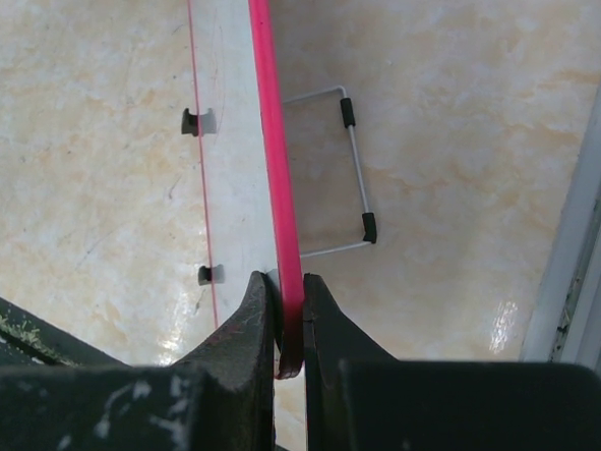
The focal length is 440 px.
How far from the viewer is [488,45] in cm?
37.0

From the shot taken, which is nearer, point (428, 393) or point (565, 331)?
point (428, 393)

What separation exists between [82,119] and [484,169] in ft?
1.472

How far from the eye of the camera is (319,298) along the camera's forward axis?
0.381 ft

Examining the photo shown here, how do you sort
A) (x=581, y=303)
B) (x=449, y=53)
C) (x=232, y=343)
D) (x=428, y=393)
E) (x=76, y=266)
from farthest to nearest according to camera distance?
(x=76, y=266) > (x=449, y=53) > (x=581, y=303) > (x=232, y=343) > (x=428, y=393)

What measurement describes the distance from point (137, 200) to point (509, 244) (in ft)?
1.213

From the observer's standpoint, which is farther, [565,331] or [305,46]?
[305,46]

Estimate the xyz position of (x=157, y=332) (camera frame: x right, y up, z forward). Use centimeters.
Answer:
(-14.5, -10.8, 44.7)

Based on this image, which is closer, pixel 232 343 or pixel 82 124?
pixel 232 343

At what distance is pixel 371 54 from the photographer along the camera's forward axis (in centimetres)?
40.5

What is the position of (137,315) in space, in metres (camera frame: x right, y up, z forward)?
(-0.168, -0.093, 0.458)

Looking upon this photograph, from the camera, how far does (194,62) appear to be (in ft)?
1.554

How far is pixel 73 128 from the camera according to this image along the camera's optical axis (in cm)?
52.6

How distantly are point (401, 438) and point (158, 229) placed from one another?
46.0cm

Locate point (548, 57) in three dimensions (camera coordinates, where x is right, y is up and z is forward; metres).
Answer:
(0.203, 0.138, 0.352)

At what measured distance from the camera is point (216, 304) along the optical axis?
1.385ft

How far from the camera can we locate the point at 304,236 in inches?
15.90

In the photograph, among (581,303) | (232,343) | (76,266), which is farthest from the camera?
(76,266)

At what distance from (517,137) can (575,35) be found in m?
0.095

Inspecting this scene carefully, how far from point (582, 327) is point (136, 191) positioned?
17.32 inches

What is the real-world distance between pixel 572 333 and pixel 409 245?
0.468ft

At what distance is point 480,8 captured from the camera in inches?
14.80

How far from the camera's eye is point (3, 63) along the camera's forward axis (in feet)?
1.927
